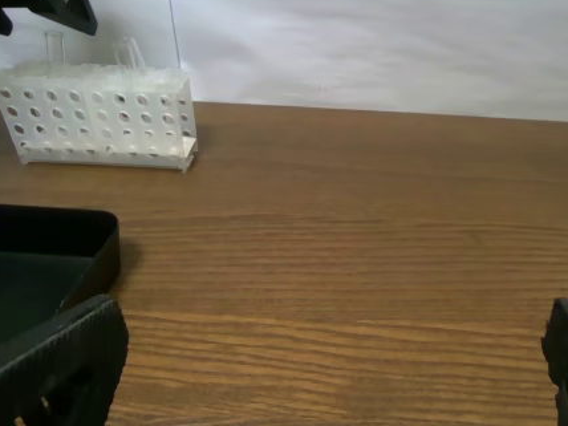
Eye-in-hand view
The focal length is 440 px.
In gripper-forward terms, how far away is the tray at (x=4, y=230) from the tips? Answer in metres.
0.203

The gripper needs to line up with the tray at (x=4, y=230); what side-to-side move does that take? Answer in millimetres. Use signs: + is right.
-261

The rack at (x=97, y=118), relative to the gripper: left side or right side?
left

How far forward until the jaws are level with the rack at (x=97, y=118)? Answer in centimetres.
34.2

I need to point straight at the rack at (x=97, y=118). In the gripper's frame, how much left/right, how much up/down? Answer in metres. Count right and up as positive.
[-0.246, -0.069]

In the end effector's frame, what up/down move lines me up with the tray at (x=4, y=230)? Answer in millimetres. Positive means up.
-112

